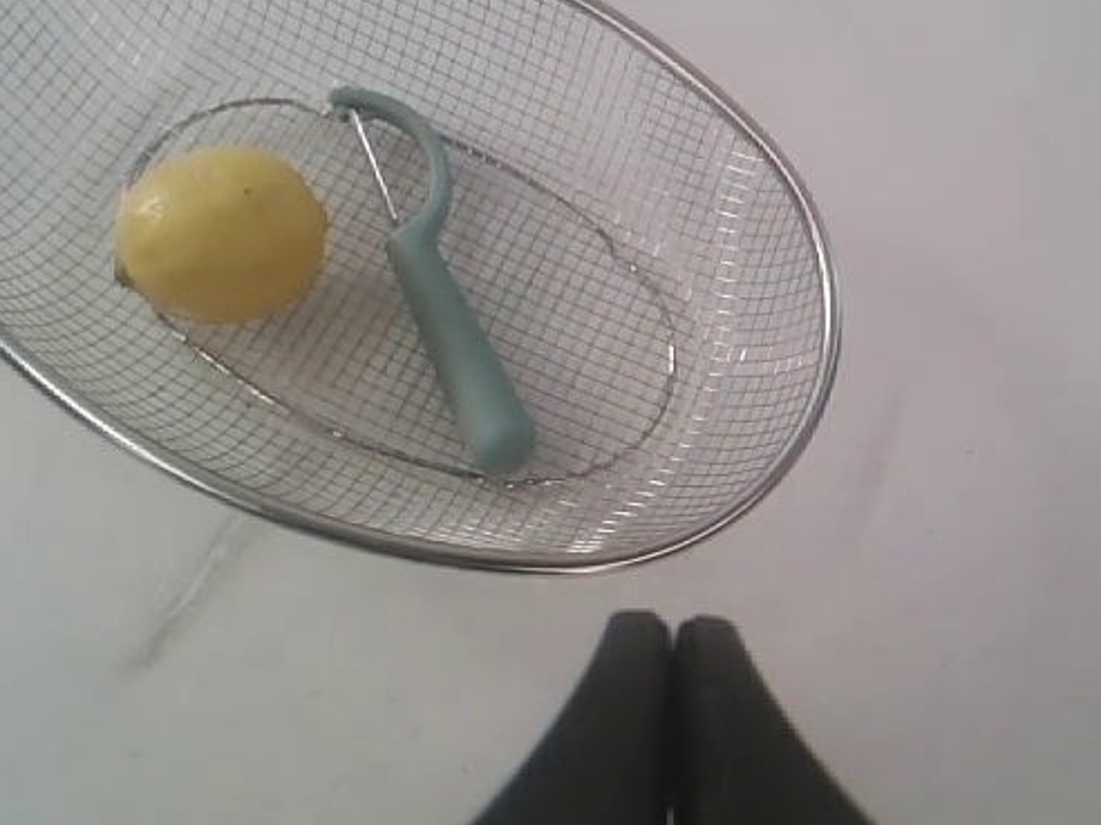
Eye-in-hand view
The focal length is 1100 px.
### distance from camera to the lemon located at <222, 224>? [inches] A rough figure will do.
~14 inches

### Verify: width of the peeler handle located at <491, 419> > 0.4 inches? Answer yes or no.
yes

### Looking at this picture, how long is the peeler handle located at <491, 419>? [inches] A rough figure will do.
~4 inches

### What distance is the peeler handle located at <491, 419> from the camera at? [inches] A rough figure will do.
~15 inches

